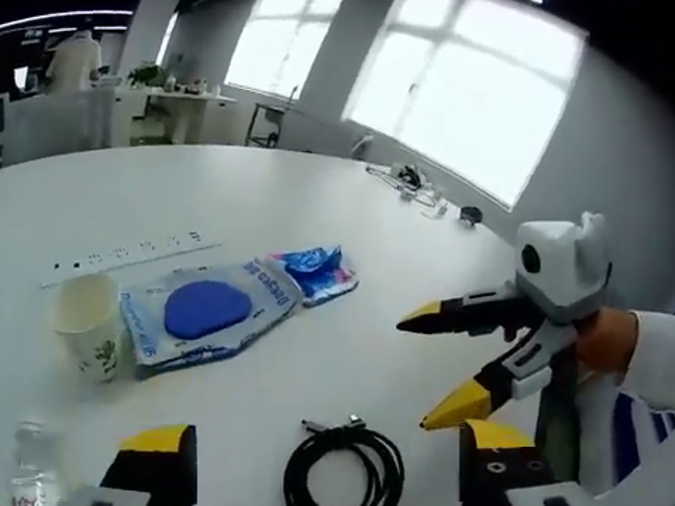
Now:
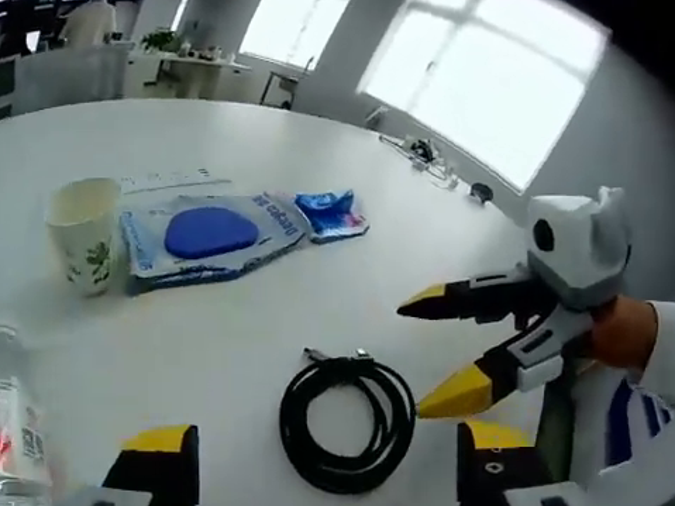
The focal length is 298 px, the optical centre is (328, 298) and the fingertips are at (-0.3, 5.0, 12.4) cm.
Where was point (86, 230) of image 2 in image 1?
[93, 333]
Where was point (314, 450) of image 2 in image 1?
out of view
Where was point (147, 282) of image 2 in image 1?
[153, 368]
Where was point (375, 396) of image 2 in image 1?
[368, 457]
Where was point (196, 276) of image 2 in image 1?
[197, 359]
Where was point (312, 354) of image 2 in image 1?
[309, 425]
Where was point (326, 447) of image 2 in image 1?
out of view
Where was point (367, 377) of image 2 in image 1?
[360, 442]
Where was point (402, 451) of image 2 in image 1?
[393, 505]
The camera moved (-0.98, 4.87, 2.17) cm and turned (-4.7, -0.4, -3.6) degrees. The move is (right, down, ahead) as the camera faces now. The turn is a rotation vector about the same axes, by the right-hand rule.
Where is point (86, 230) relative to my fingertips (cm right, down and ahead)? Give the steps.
Same point in image 1: (93, 333)
Lens distortion: too large to triangulate
Depth ≈ 15.2 cm
Right of the camera ≈ -16.9 cm
Down from the camera ≈ -4.7 cm
From the fingertips = (right, down, depth) - fingertips = (-16.9, -4.7, 15.2) - (-0.3, 5.0, 12.4) = (-16.6, -9.7, 2.8) cm
Between the fingers? no
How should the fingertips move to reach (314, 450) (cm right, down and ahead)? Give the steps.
Same point in image 1: out of view, so can't triangulate
Depth ≈ 18.5 cm
Right of the camera ≈ -0.9 cm
Down from the camera ≈ 10.5 cm
From the fingertips = (right, down, depth) - fingertips = (-0.9, 10.5, 18.5) - (-0.3, 5.0, 12.4) = (-0.6, 5.5, 6.1) cm
Between the fingers? no
